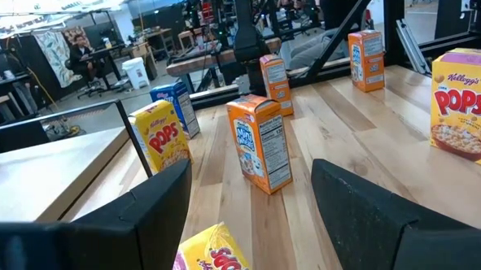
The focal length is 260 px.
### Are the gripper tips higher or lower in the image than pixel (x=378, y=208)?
higher

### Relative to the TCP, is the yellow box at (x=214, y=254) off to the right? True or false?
false

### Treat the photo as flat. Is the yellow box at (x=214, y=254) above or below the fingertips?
below

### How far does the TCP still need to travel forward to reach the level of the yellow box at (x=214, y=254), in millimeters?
9

